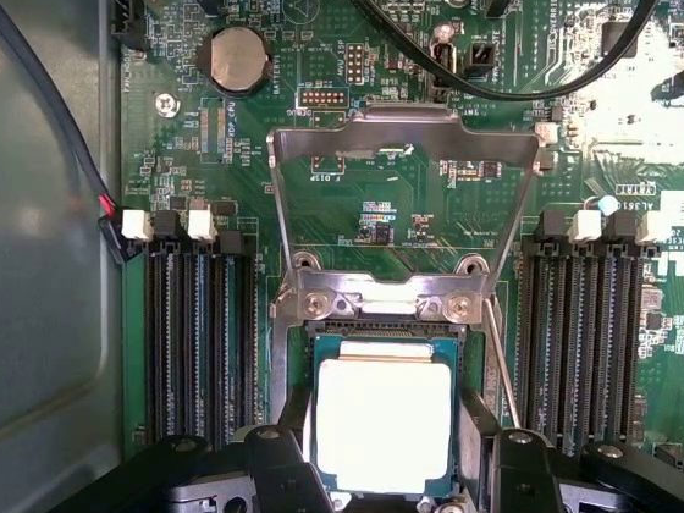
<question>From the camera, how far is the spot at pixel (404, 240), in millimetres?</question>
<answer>161 mm</answer>
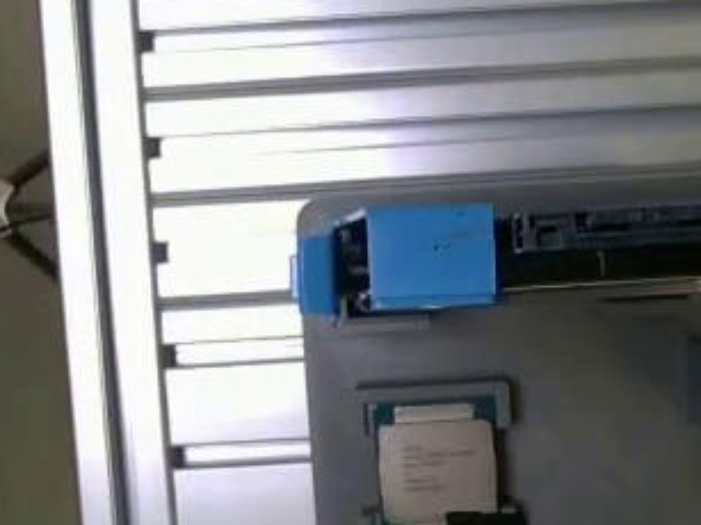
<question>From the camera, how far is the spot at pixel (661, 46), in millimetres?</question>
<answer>328 mm</answer>
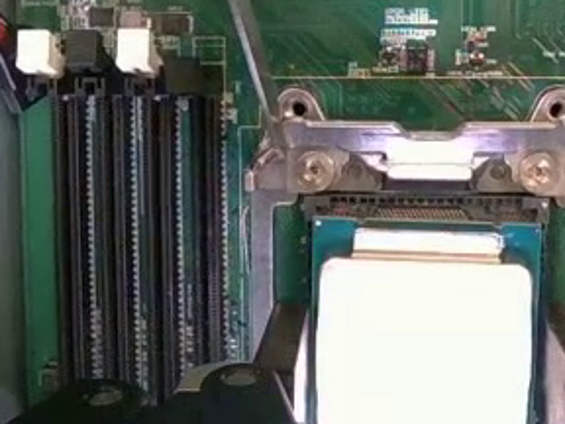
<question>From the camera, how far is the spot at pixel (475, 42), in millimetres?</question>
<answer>160 mm</answer>
